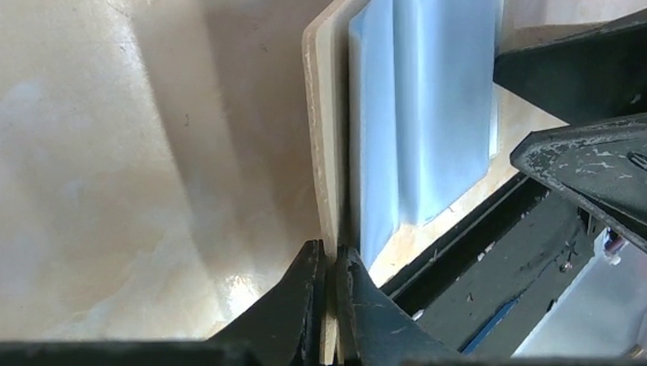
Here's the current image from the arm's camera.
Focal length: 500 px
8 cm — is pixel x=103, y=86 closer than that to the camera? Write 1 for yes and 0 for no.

0

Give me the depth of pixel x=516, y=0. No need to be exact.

22 cm

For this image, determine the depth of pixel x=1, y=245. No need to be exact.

11 cm

